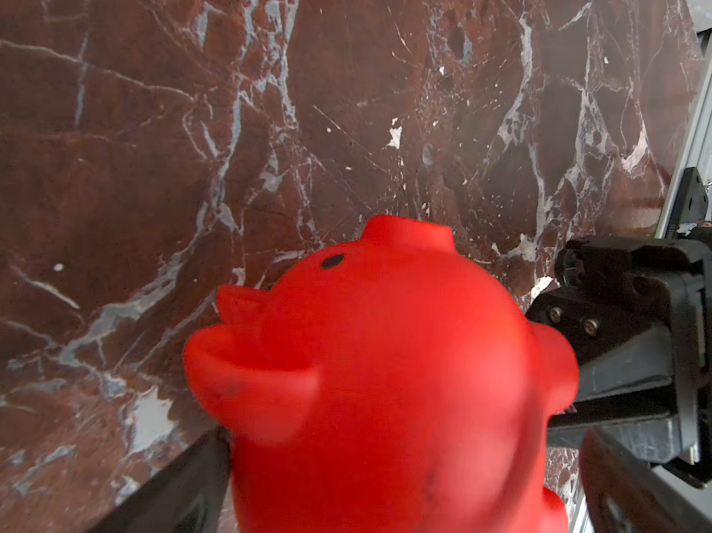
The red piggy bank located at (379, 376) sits three inches from the camera.
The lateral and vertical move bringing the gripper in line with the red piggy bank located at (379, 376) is zero inches left and one inch up.
